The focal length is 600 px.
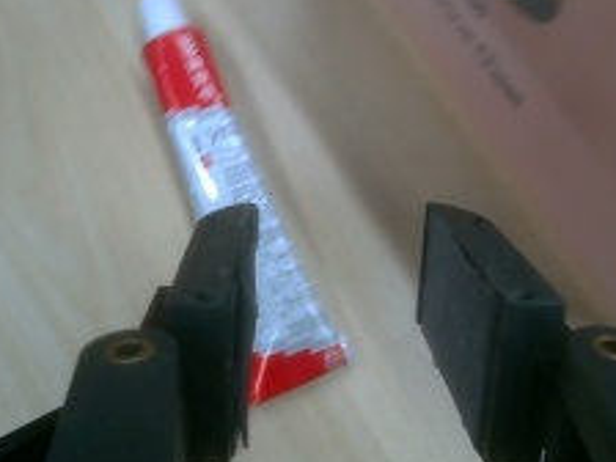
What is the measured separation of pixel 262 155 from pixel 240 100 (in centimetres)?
2.1

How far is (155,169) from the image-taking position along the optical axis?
7.36 inches

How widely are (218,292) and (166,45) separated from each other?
0.124m

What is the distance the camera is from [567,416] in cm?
7.0

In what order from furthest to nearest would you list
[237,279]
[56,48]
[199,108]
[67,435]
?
[56,48] > [199,108] > [237,279] > [67,435]

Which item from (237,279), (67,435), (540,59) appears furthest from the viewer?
(540,59)

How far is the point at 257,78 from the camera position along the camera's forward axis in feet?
0.644

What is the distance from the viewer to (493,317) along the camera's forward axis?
0.244ft

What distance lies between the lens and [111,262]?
0.179 m

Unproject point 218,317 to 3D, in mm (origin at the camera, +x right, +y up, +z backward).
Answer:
(-11, -10, -71)

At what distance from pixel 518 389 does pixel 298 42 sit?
15.3 centimetres

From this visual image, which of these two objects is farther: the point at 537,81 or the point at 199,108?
the point at 199,108

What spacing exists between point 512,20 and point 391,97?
0.060 meters

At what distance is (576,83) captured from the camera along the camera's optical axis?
13.4cm

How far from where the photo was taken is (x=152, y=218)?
0.183 meters

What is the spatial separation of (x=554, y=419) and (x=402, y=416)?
10.5 centimetres

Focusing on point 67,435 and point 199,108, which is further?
point 199,108

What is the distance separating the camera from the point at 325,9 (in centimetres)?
20.4

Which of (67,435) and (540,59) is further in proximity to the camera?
(540,59)

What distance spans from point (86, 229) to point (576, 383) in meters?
0.151

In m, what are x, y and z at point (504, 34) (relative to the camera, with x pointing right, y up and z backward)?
(0.048, 0.048, -0.146)

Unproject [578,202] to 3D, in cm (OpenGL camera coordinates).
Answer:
(7.2, 0.8, -16.1)

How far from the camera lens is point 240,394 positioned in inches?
3.01
